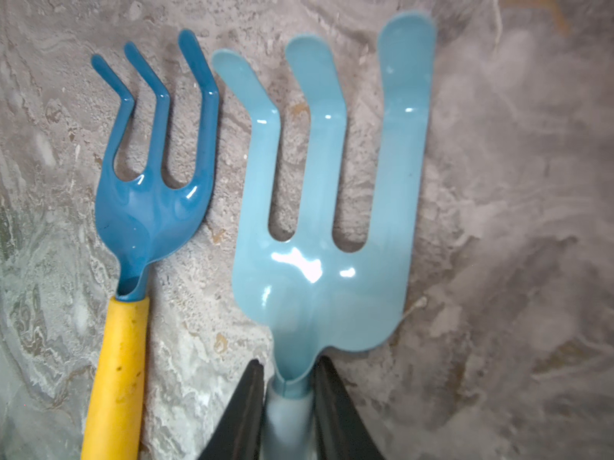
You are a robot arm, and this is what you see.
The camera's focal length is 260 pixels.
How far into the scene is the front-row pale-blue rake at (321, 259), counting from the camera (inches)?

Looks like 3.7 in.

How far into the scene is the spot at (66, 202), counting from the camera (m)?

It's about 0.162 m away.

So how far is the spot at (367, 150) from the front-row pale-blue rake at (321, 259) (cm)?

Roughly 4.1 cm in a straight line.

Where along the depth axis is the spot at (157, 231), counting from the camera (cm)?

The depth is 11.7 cm.

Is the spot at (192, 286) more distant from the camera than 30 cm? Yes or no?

no

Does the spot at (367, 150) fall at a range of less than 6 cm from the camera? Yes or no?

no

